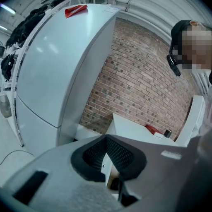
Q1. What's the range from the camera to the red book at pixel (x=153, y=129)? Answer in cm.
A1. 69.9 centimeters.

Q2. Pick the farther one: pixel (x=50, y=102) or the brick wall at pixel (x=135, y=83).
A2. That would be the brick wall at pixel (x=135, y=83).

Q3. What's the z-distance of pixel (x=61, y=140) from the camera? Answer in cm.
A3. About 36.7 centimeters from the camera.

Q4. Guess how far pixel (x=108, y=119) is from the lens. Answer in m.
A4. The depth is 0.891 meters.

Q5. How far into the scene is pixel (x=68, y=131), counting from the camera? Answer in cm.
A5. 47.4 centimeters from the camera.

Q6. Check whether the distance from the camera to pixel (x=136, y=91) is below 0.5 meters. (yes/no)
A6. No.

